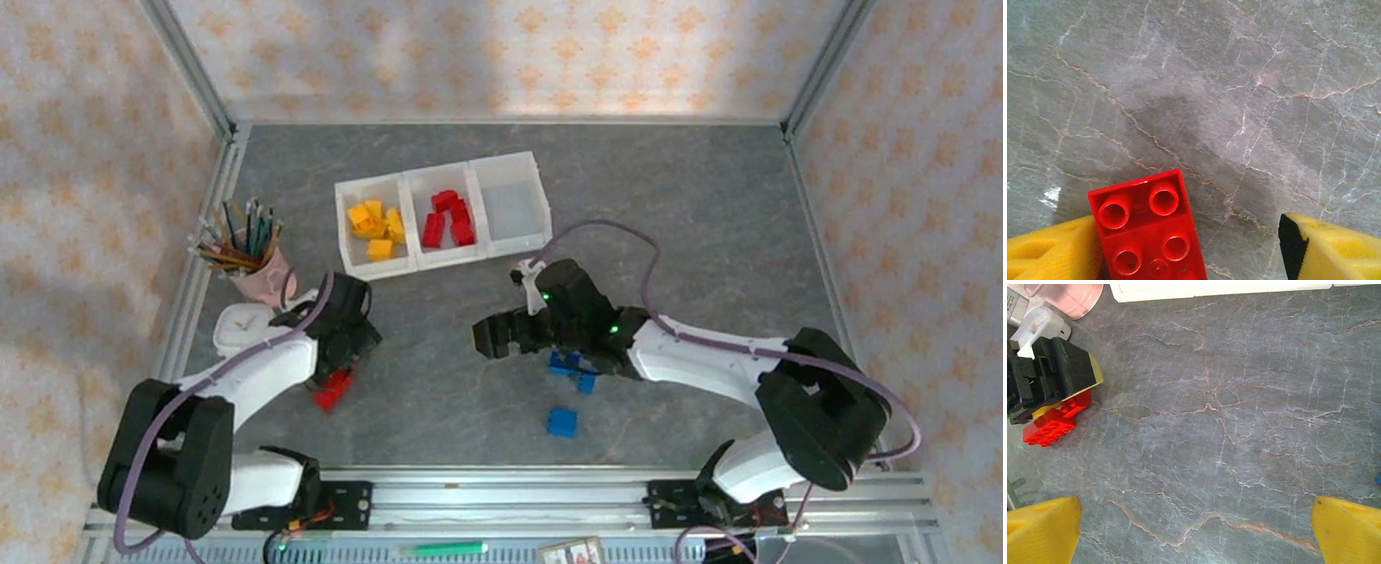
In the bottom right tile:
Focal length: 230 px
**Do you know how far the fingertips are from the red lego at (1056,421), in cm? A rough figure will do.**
25 cm

